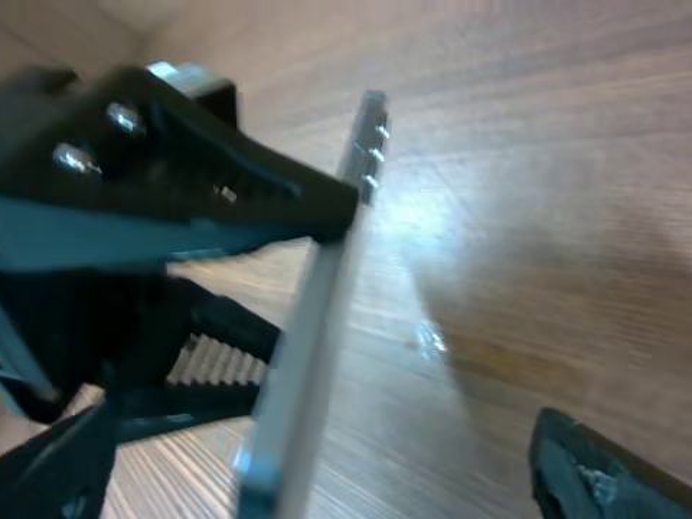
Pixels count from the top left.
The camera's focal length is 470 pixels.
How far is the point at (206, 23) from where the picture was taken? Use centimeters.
Relative to the camera, the point at (206, 23) sits at a depth of 57.8 cm.
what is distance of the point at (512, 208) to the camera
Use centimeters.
The camera is separated from the point at (512, 208) by 23.3 cm.
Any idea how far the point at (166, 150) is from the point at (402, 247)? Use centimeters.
distance from the point at (166, 150) to the point at (402, 247) is roughly 17.2 cm
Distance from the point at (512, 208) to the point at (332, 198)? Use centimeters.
The distance from the point at (332, 198) to the point at (512, 208) is 14.9 cm.
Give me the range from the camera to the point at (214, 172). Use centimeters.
From the lens, the point at (214, 172) is about 11.7 cm away.
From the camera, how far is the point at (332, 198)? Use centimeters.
From the viewpoint of this photo, the point at (332, 198) is 11.1 cm away.
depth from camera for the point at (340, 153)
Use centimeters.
By my estimate, the point at (340, 153) is 33.1 cm from the camera.
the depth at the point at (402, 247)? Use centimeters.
The distance from the camera to the point at (402, 247) is 27.1 cm.
